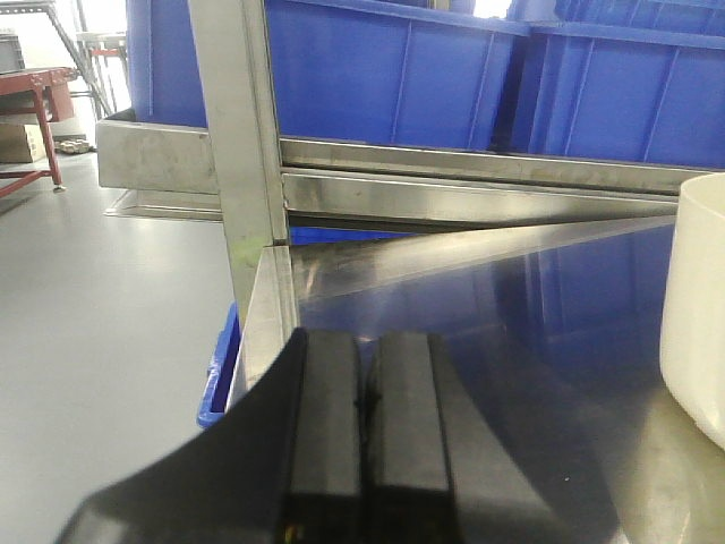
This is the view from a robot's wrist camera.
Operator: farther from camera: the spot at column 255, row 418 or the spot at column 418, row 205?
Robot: the spot at column 418, row 205
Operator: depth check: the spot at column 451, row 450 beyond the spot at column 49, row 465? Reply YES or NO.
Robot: NO
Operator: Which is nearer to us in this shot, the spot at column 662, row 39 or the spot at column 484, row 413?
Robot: the spot at column 484, row 413
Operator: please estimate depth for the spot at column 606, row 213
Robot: about 630 mm
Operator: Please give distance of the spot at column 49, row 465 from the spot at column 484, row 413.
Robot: about 1659 mm
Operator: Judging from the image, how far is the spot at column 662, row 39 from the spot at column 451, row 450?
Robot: about 685 mm
